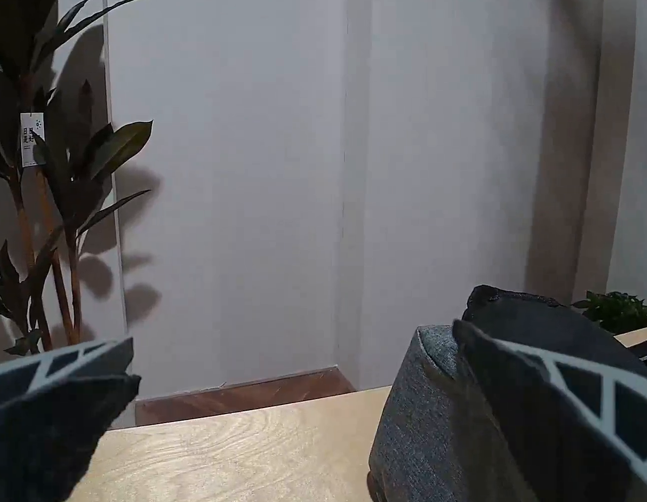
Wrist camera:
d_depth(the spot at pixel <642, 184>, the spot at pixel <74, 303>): 82 cm
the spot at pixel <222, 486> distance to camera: 42 cm
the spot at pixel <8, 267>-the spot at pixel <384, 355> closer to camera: the spot at pixel <8, 267>
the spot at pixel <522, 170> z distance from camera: 210 cm
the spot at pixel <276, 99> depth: 161 cm
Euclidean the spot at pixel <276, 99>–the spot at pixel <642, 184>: 173 cm
